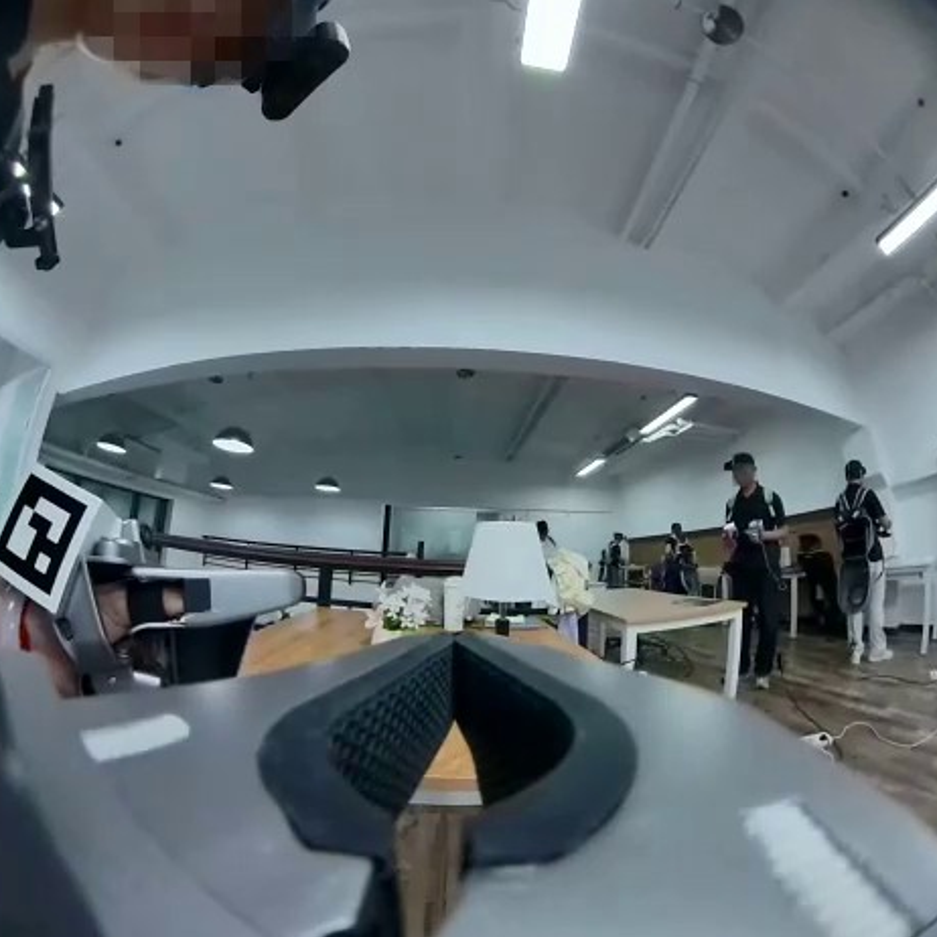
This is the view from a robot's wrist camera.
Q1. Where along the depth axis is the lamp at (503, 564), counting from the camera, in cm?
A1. 61 cm from the camera.

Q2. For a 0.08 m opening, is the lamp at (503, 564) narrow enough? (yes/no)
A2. no

